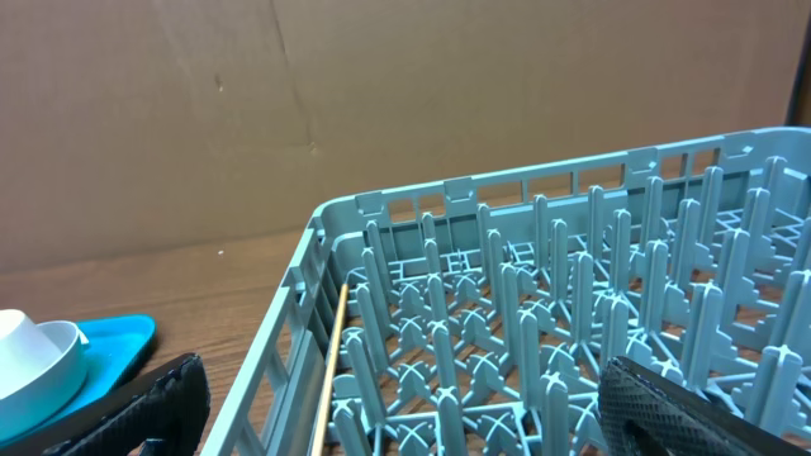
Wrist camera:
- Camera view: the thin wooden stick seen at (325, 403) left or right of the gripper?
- left
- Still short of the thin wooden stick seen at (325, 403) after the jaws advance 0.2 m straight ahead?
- no
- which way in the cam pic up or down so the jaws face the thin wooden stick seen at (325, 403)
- down
